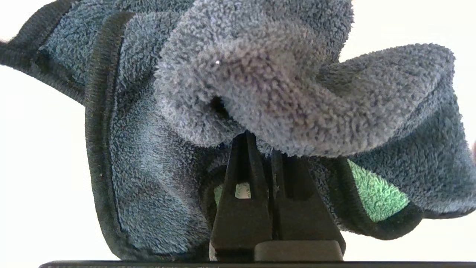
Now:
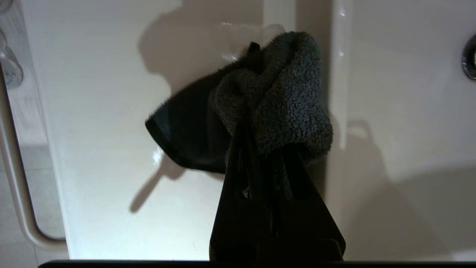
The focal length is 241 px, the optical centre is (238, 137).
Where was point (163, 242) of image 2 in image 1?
out of view
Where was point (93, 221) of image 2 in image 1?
out of view
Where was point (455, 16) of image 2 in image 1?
out of view
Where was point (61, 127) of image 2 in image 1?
out of view
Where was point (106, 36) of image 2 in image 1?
out of view
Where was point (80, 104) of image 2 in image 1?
out of view
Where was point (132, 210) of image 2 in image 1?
out of view
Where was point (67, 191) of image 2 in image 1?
out of view
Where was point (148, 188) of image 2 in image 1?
out of view
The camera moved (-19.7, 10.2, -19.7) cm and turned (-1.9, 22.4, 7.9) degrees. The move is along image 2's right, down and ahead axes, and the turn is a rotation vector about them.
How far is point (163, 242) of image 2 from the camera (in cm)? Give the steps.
Match in image 1: out of view, so can't triangulate
Estimated depth ≈ 24.3 cm
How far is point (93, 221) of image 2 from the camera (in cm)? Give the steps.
Match in image 1: out of view, so can't triangulate
Estimated depth ≈ 22.6 cm
